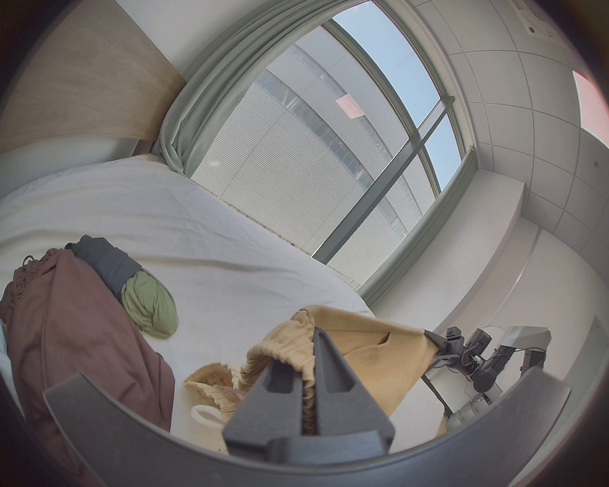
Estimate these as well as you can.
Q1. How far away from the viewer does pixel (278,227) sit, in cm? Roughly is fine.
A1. 138

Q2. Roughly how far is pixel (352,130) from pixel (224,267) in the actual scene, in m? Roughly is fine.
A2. 1.39

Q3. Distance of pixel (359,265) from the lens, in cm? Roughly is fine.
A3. 180

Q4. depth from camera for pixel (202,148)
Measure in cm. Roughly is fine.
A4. 83

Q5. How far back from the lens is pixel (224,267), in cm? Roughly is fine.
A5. 50

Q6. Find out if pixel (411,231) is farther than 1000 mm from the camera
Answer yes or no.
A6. yes

